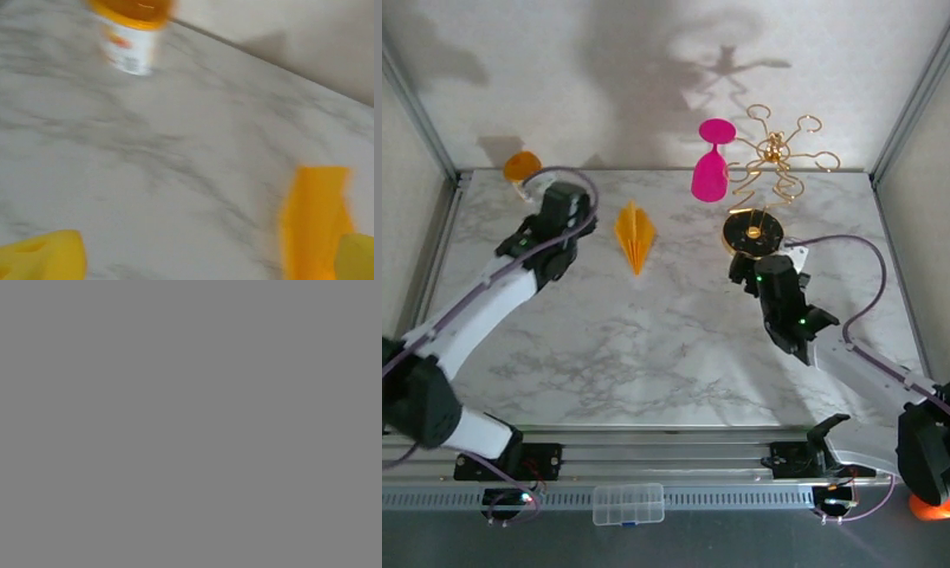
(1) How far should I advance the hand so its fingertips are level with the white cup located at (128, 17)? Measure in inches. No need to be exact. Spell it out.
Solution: Eleven inches
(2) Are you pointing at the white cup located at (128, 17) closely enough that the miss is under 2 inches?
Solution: No
